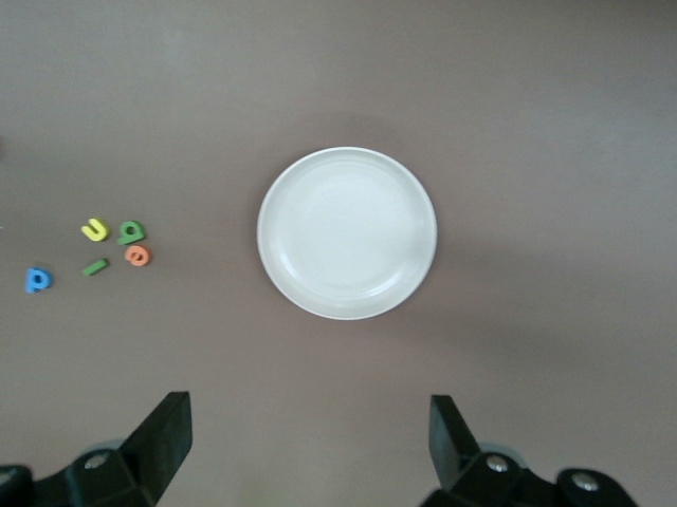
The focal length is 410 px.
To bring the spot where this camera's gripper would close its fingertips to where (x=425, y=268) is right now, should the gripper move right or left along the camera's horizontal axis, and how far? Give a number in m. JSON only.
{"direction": "right", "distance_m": 0.107}

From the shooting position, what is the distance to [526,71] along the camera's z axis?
0.43 m

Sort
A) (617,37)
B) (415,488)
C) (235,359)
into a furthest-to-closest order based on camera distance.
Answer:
(415,488) > (235,359) > (617,37)

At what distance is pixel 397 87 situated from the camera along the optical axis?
1.438 ft

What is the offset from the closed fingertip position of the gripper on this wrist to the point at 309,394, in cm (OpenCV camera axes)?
(-3.1, 12.5, 37.7)

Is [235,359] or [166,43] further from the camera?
[235,359]

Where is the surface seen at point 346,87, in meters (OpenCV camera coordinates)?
(0.006, -0.181, 0.440)

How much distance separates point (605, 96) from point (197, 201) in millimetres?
466

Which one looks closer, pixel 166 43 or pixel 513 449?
pixel 166 43

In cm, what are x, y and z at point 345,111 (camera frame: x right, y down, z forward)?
(0.5, -15.7, 44.6)

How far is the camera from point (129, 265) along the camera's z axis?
502mm

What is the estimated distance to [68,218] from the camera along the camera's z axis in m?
0.49

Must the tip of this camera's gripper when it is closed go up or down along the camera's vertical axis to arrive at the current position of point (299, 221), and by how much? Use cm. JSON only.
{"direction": "up", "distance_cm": 9.9}

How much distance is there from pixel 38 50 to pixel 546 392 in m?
0.72

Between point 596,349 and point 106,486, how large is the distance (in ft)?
1.85

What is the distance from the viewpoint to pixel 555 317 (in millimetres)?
501

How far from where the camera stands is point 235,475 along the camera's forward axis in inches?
22.83

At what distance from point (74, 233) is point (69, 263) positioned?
0.04 m

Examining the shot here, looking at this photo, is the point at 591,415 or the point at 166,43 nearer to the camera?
the point at 166,43

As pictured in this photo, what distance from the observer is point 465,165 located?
457 millimetres

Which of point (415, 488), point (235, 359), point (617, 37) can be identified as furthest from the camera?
point (415, 488)

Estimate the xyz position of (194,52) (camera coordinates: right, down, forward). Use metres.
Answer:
(-0.158, -0.218, 0.435)

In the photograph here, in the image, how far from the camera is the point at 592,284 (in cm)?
48.9

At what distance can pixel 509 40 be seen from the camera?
423mm

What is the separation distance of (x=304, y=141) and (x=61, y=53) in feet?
0.91

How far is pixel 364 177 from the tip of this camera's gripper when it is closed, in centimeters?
33.2

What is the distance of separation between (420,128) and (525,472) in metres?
0.40
